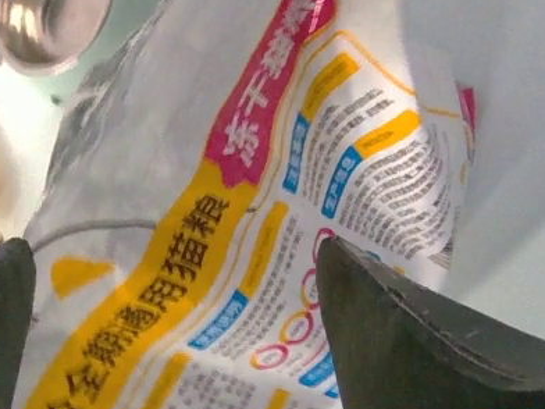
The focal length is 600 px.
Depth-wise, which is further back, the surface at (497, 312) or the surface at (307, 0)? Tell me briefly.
The surface at (497, 312), by depth.
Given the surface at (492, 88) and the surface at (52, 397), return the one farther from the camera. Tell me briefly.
The surface at (492, 88), it's more distant.
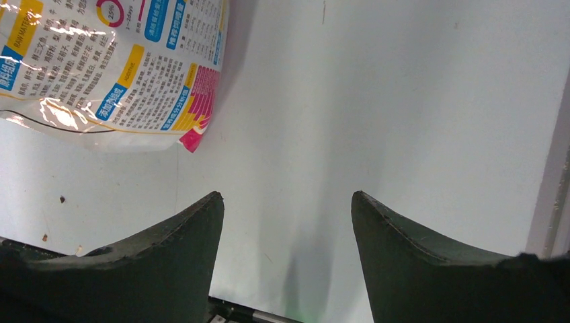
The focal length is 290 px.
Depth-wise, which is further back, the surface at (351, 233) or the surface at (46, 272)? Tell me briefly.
The surface at (351, 233), by depth.
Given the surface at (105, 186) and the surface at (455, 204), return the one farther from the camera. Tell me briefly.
The surface at (105, 186), it's more distant.
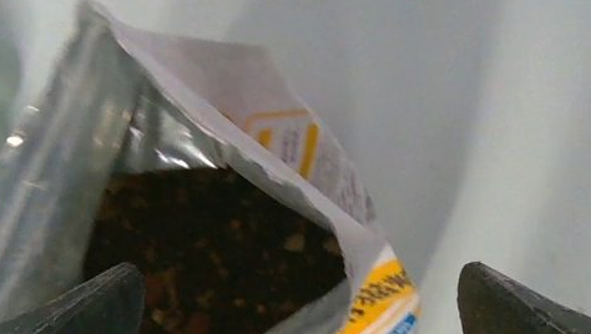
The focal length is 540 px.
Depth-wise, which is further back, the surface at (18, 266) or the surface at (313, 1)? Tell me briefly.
The surface at (313, 1), by depth.
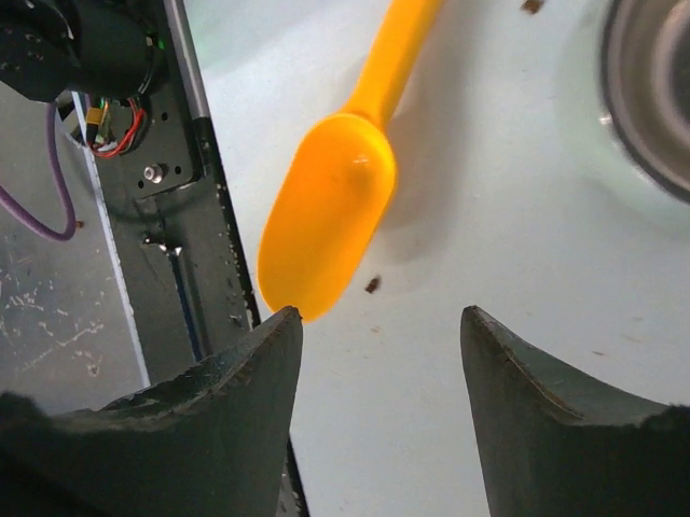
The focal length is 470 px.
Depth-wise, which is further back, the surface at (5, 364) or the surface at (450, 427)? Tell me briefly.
The surface at (5, 364), by depth.
